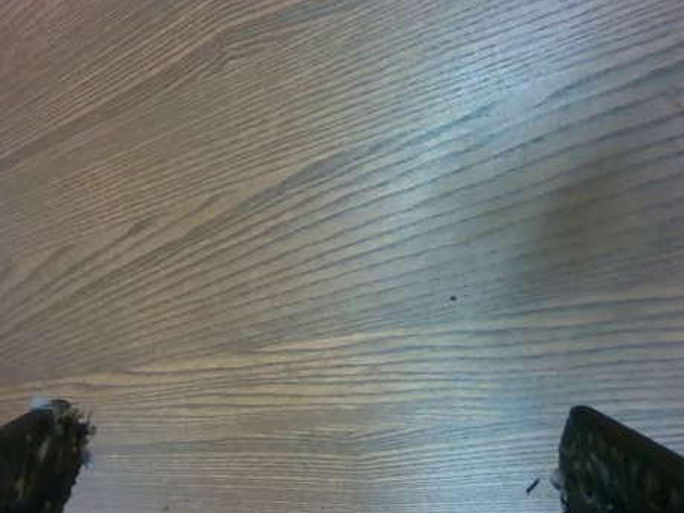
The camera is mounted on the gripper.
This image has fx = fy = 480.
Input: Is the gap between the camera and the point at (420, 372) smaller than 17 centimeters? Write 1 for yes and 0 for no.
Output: 0
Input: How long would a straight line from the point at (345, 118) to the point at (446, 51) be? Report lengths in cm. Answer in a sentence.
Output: The point at (446, 51) lies at a distance from the point at (345, 118) of about 7.1 centimeters.
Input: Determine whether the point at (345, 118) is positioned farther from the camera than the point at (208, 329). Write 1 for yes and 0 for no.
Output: 0
